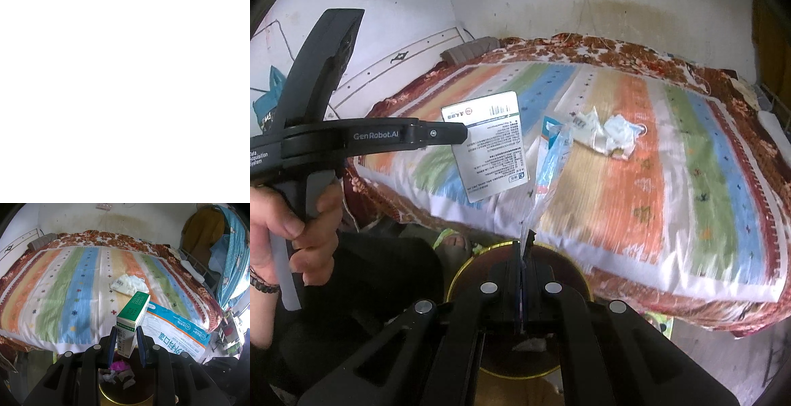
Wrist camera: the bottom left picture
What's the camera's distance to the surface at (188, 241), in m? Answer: approx. 0.906 m
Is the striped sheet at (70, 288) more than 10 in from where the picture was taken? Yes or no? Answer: yes
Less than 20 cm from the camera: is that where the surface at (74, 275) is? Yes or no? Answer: no
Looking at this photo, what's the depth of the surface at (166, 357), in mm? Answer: approx. 65 mm
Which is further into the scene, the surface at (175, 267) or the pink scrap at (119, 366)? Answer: the surface at (175, 267)
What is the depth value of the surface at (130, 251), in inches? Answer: approx. 33.1 in
